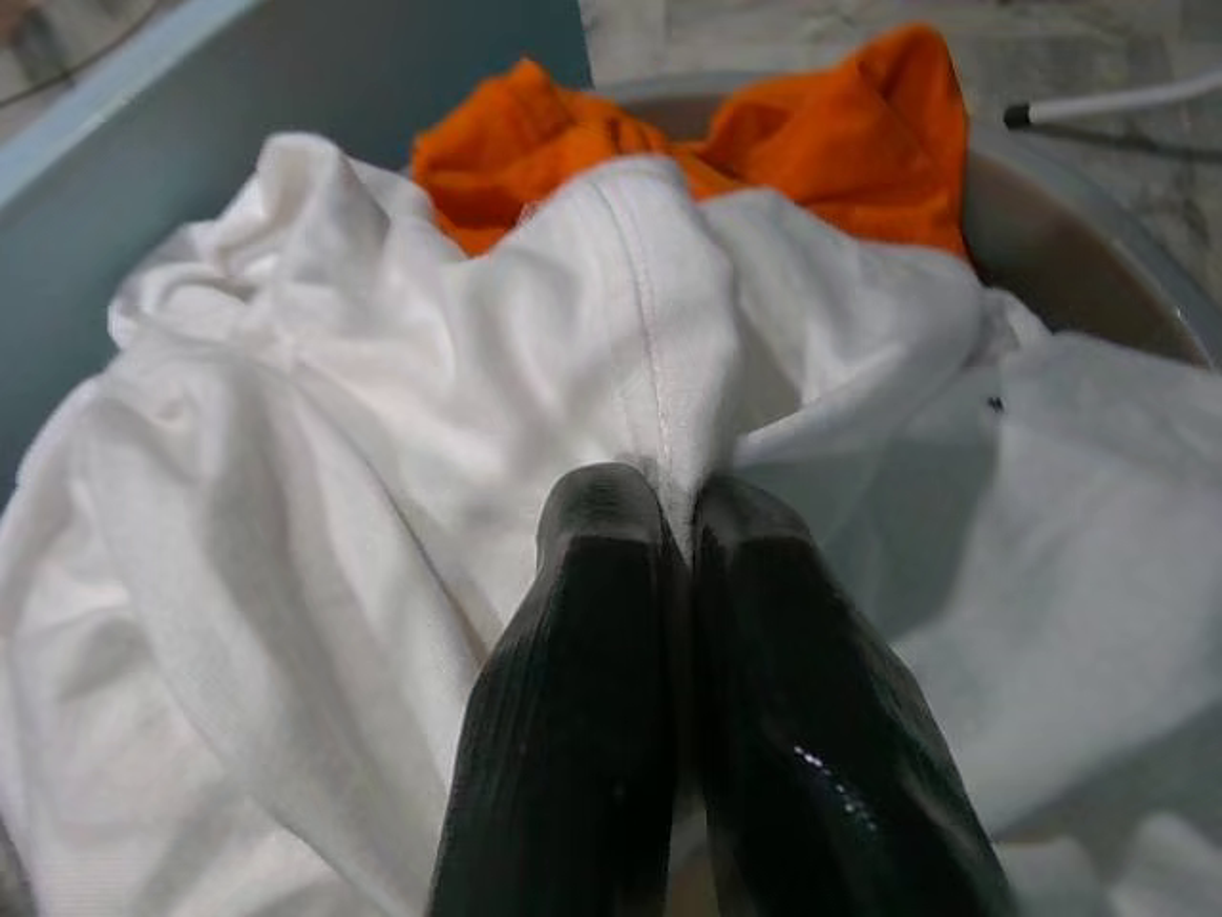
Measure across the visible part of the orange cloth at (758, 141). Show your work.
Physical size ≈ 18.0 cm
Opposite edges: (417, 141), (965, 141)
Size in pixels = 965 - 417 = 548 px
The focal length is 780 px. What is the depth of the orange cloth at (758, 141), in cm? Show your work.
Distance = focal length × physical size / size in pixels = 780 × 18.0 / 548 = 25.6 cm
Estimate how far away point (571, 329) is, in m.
0.12
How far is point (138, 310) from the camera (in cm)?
24.4
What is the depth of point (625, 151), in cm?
25.3
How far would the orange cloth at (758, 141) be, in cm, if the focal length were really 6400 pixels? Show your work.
Distance = focal length × physical size / size in pixels = 6400 × 18.0 / 548 = 210.2 cm
